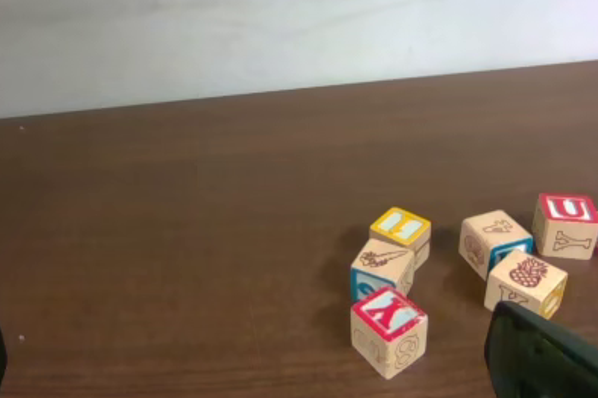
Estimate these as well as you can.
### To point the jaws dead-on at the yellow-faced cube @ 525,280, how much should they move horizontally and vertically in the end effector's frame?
Right 15.6 centimeters, then down 11.1 centimeters.

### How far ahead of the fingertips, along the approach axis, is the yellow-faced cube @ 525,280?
14.7 centimeters.

